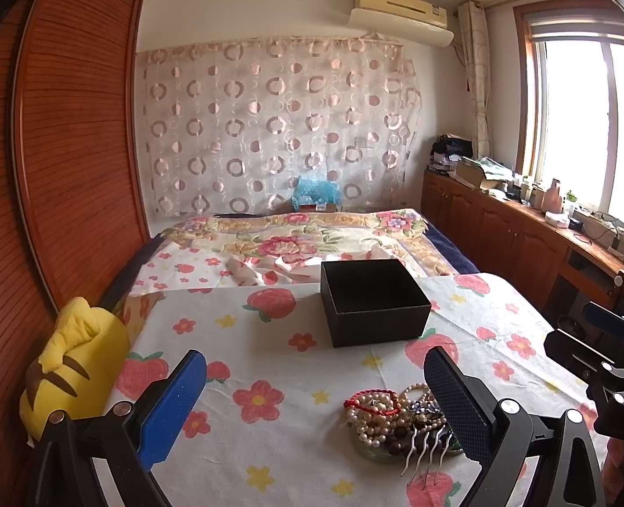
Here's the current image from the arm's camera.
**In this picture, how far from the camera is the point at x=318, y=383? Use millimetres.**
I'd estimate 274 mm.

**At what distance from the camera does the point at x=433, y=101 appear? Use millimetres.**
Close to 1891 mm.

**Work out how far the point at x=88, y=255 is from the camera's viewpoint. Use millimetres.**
It's about 706 mm away.

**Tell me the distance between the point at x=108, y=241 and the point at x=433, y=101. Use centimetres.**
That's roughly 246.1 cm.

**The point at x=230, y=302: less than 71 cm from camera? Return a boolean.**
true

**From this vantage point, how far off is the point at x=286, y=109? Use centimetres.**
That's 183.7 cm.

